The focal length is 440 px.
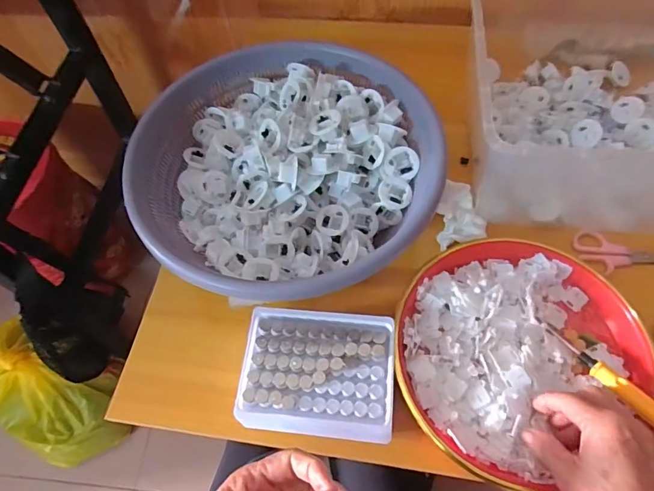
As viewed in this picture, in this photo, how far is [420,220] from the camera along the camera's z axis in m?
0.367

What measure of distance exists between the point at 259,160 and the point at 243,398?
21.9 cm

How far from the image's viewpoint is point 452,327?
40.8cm

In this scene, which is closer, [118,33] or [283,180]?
[283,180]

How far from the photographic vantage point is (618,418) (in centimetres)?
29.5

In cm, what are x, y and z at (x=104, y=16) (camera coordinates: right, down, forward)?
(-36.2, -37.2, 71.5)

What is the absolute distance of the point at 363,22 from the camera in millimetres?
694

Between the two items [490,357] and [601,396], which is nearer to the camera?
[601,396]

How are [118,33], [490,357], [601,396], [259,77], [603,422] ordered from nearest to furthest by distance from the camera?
[603,422]
[601,396]
[490,357]
[259,77]
[118,33]

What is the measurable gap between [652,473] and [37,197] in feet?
2.929

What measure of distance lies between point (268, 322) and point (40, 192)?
0.608 meters

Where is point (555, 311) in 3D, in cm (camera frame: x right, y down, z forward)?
(22.1, 6.4, 42.5)

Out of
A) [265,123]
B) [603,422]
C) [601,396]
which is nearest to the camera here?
[603,422]

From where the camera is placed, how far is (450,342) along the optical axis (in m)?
0.397

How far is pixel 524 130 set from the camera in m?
0.507

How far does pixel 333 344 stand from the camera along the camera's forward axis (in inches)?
15.43

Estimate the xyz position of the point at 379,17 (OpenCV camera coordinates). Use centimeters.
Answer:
(8.2, -35.4, 68.5)

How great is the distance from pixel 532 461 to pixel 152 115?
1.497 ft

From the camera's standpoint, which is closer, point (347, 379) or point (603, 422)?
point (603, 422)

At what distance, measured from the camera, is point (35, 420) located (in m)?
0.815

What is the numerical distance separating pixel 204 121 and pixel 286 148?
0.104 metres

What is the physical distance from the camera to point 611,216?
463mm

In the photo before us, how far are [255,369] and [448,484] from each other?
585mm
